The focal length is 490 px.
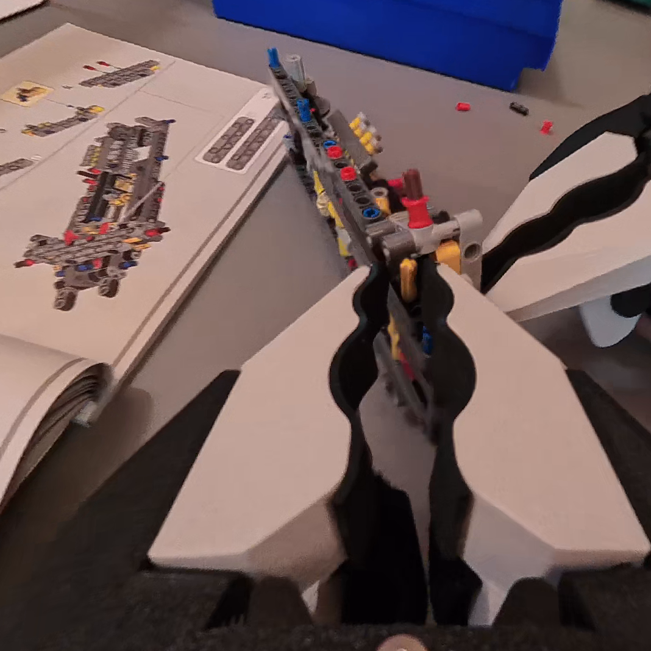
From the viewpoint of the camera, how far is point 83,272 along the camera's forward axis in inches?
9.75

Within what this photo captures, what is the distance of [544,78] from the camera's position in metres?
0.44

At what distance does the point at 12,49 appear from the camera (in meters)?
0.37

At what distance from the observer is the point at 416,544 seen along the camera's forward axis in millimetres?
179

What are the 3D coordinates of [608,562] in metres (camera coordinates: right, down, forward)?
(0.037, 0.031, 0.058)

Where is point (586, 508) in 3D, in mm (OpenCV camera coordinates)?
(38, 26, 64)

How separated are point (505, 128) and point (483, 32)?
0.266 feet

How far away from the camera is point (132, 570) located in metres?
0.07

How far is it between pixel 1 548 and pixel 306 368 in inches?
5.53

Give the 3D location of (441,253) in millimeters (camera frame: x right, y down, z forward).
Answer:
(36, -21, 141)

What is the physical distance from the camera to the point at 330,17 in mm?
411

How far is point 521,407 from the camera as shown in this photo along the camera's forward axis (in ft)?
0.27

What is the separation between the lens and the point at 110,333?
22.8cm

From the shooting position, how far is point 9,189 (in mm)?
280
